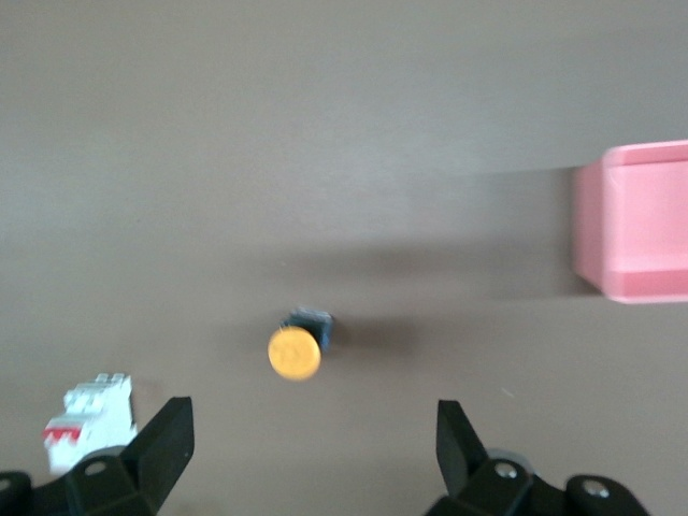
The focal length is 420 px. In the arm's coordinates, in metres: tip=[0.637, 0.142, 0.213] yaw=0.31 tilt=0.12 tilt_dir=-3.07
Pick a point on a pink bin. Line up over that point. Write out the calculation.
Pink bin: at (631, 194)
Spot straight below the gripper: (360, 302)
Offset right in the picture ≈ 0.233 m
Offset up in the picture ≈ 0.097 m
Picture right, in the arm's axes = (cos(yaw), sin(yaw)) = (cos(0.31), sin(0.31)) = (0.952, 0.305)
Picture up, in the arm's axes = (-sin(yaw), cos(yaw)) = (-0.305, 0.952)
Move = offset right · picture right + offset up · picture up = 0.233 · (0.952, 0.305) + 0.097 · (-0.305, 0.952) = (0.192, 0.163) m
Target = tip + move = (0.637, 0.142) + (0.192, 0.163) = (0.829, 0.305) m
Length of the move = √(0.192² + 0.163²) = 0.252 m
Lined up already (within 0.02 m)? 0.252 ≥ 0.02, so no
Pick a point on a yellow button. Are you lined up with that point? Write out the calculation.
Yellow button: at (292, 349)
Spot straight below the gripper: (360, 302)
Offset right in the picture ≈ -0.044 m
Offset up in the picture ≈ -0.019 m
Picture right, in the arm's axes = (cos(yaw), sin(yaw)) = (cos(0.31), sin(0.31)) = (0.952, 0.305)
Picture up, in the arm's axes = (-sin(yaw), cos(yaw)) = (-0.305, 0.952)
Move = offset right · picture right + offset up · picture up = -0.044 · (0.952, 0.305) + (-0.019) · (-0.305, 0.952) = (-0.036, -0.032) m
Target = tip + move = (0.637, 0.142) + (-0.036, -0.032) = (0.601, 0.110) m
Length of the move = √((-0.036)² + (-0.032)²) = 0.048 m
Lined up (within 0.02 m)? 0.048 ≥ 0.02, so no
